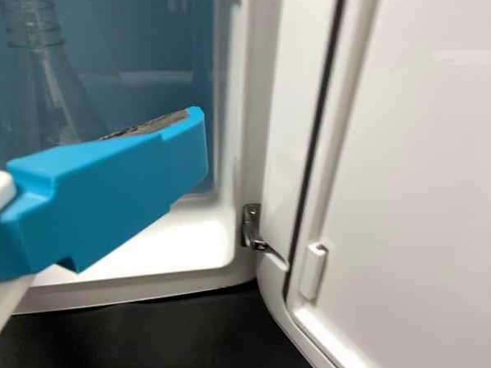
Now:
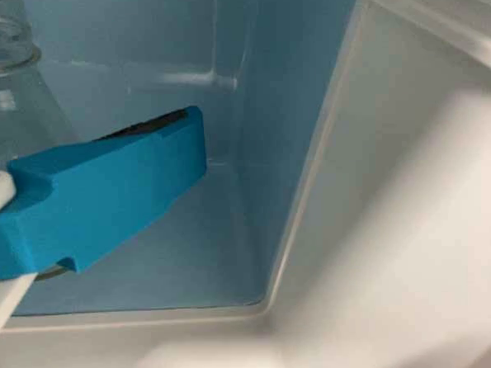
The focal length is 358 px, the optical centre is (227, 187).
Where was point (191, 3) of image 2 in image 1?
[155, 12]
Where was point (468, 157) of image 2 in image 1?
[235, 33]
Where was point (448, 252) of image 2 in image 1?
[237, 74]
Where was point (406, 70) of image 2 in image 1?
[226, 11]
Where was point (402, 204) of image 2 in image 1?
[231, 68]
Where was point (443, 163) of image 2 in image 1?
[233, 41]
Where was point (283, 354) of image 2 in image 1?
[220, 208]
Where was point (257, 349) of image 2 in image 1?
[206, 211]
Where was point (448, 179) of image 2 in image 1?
[234, 46]
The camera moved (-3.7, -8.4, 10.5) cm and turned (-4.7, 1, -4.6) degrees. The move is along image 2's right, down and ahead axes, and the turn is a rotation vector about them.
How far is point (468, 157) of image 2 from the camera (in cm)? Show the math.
Match in image 1: (235, 33)
Lens distortion: small
Without the rotation = (235, 33) rotated by (4.7, -1, 4.6) degrees = (243, -2)
Shift in x = 243 - 468 = -225 px
Pixels from centre = 243 - 227 = 16 px
Depth = (focal length * move right - pixels from centre * move ahead) / shift = (358 * (-3.7) - 16 * 10.5) / (-225) = (-1324.6 - 168) / (-225) = -1492.6 / (-225) = 6.6 cm
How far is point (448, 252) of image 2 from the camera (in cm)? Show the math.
Match in image 1: (237, 74)
Lens distortion: small
Without the rotation = (237, 74) rotated by (4.7, -1, 4.6) degrees = (241, 42)
Shift in y = 42 - 252 = -210 px
Pixels from centre = 42 - 187 = -145 px
Depth = (focal length * move down - pixels from centre * move ahead) / shift = (358 * (-8.4) - (-145) * 10.5) / (-210) = (-3007.2 - (-1522.5)) / (-210) = -1484.7 / (-210) = 7.1 cm
